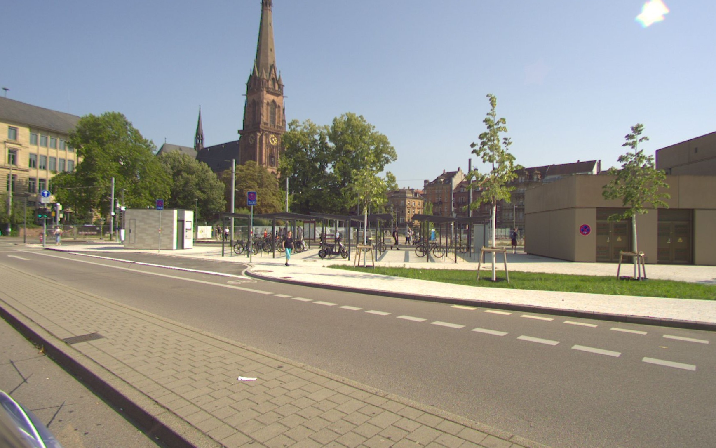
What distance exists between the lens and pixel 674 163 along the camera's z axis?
27.7 meters

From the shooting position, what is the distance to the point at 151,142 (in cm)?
7259

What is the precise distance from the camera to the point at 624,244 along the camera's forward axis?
21747mm

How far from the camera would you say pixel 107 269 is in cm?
1562

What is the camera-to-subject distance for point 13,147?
2813 inches

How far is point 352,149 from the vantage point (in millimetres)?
63653

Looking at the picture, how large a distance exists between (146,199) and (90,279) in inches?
2565

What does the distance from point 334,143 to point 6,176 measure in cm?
5729

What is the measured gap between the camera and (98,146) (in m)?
69.0

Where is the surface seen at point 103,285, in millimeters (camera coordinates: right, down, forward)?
(-6571, 1548, 10608)

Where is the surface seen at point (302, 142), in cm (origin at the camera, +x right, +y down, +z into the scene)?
(-939, -1339, 6899)

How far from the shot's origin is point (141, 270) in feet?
50.2

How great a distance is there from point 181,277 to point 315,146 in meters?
64.4

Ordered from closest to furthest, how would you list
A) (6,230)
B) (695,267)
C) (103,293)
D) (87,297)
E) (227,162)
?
(87,297) < (103,293) < (695,267) < (227,162) < (6,230)

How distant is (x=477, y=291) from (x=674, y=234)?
1739 centimetres

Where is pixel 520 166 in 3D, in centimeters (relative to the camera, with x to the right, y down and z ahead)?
(518, -178, 1310)

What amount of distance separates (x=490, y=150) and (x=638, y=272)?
9820 millimetres

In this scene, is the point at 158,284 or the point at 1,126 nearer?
the point at 158,284

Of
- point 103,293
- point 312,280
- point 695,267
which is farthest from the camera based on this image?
point 695,267

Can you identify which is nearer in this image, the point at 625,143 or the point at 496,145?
the point at 496,145

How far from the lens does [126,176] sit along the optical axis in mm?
69028

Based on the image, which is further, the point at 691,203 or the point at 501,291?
the point at 691,203

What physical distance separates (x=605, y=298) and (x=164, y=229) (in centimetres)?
2722
